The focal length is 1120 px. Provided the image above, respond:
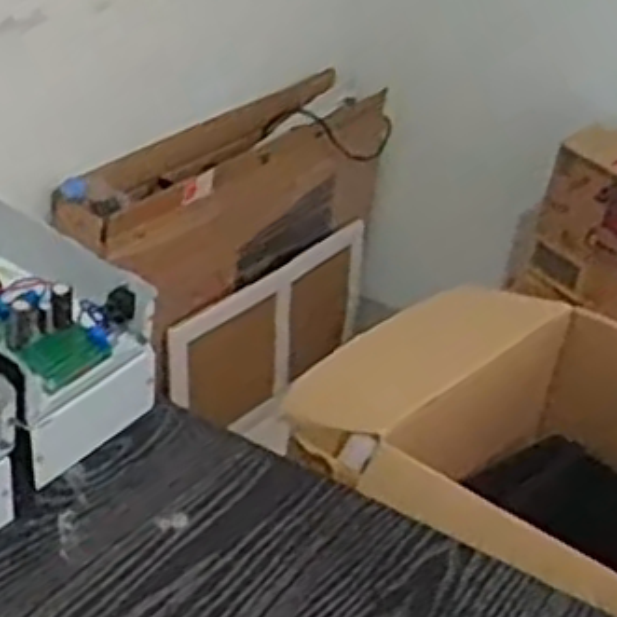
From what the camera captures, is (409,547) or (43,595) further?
(409,547)

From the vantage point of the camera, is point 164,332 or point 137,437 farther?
point 164,332

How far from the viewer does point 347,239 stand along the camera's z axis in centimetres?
216.0

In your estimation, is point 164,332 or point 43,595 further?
point 164,332

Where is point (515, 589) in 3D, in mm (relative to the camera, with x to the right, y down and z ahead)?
(150, 205, 819)

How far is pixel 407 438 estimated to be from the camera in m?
1.47

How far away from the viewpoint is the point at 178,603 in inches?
30.22

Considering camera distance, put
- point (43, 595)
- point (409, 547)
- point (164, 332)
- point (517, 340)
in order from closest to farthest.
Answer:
point (43, 595), point (409, 547), point (517, 340), point (164, 332)

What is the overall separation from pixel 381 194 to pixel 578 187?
17.02 inches

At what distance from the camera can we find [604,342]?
120.1 cm

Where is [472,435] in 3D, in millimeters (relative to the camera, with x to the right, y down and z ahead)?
(204, 160, 1423)

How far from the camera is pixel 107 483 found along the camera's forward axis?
2.798ft

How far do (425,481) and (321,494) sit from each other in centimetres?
9.0

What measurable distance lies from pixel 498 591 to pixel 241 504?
0.20 meters

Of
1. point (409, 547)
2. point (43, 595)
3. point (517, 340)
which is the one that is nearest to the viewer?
point (43, 595)

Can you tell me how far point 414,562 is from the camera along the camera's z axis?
2.716ft

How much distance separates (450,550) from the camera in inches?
33.14

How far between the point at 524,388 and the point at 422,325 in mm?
149

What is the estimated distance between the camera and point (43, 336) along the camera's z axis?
86.7 centimetres

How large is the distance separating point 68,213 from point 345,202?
644 mm

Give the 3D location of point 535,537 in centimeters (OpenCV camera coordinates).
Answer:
(17.6, 17.8, 87.7)

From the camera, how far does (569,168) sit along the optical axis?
1939mm

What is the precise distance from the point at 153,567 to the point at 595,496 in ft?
1.95
